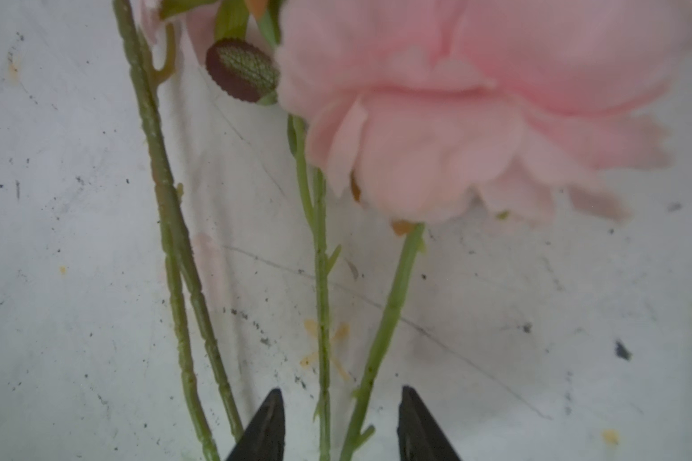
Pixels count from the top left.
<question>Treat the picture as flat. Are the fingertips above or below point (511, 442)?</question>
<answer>Above.</answer>
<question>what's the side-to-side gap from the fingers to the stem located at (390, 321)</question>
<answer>Right: 1.7 centimeters.</answer>
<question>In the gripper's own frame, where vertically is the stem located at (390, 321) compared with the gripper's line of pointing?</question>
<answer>Up: 1.0 centimeters.</answer>
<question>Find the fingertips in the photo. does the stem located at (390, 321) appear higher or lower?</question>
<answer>Higher.</answer>
